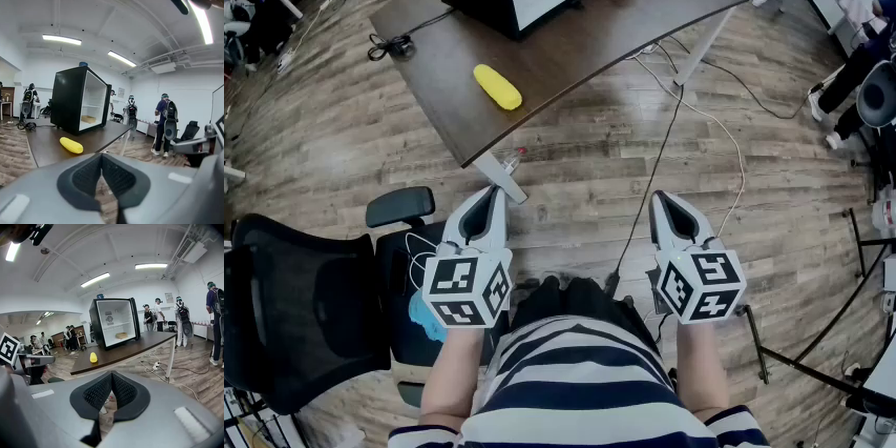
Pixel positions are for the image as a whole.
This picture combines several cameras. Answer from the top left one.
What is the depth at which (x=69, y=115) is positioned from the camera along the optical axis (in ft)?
1.637

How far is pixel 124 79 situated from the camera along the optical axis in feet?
15.751

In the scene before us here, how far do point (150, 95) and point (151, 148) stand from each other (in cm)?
273.1

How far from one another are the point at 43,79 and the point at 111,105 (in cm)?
329.1

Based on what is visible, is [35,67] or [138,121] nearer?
[35,67]

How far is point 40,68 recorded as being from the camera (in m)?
2.249

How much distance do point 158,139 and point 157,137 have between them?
58mm

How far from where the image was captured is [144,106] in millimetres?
4140

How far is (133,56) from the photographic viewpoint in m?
3.174

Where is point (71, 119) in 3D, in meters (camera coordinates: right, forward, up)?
(-0.284, 0.492, -0.055)

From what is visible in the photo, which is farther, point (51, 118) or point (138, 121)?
point (138, 121)

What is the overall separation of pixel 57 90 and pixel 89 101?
0.404 meters

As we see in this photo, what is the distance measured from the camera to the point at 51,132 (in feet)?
1.454

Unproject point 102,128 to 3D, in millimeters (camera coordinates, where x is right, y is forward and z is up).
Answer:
(-99, 809, -184)

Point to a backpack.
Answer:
(166, 122)

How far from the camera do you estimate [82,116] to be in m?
0.739

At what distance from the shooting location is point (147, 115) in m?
3.959

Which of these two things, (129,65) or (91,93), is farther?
(129,65)
